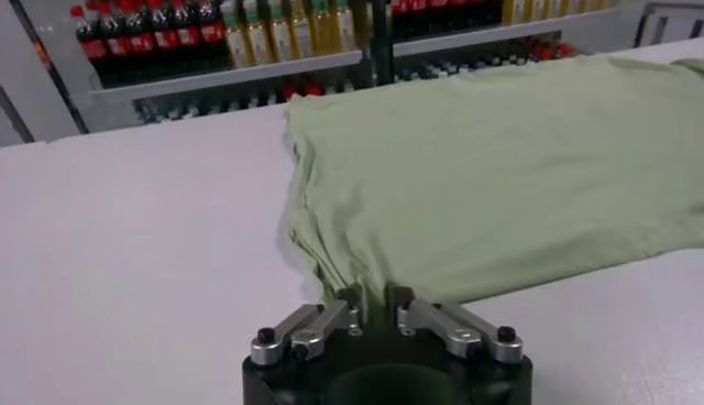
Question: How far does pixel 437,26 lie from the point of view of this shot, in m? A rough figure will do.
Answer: 1.26 m

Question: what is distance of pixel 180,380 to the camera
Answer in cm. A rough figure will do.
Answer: 22 cm

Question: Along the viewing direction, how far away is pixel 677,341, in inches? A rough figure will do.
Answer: 8 in

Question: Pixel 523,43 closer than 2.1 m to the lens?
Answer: yes

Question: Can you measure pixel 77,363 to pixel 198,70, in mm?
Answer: 1143 mm

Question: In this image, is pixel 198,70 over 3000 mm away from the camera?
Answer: no

